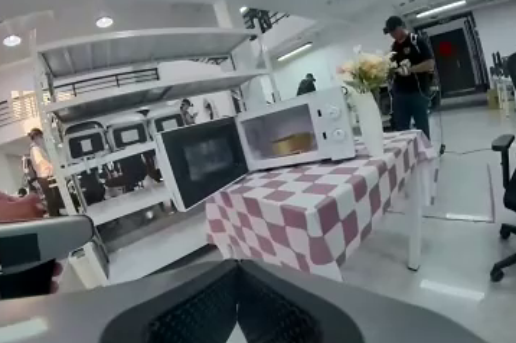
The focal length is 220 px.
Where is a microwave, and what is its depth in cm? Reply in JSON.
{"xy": [201, 159], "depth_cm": 70.1}
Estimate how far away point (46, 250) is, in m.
0.121
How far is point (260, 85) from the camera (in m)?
2.482
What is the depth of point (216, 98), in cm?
463.7
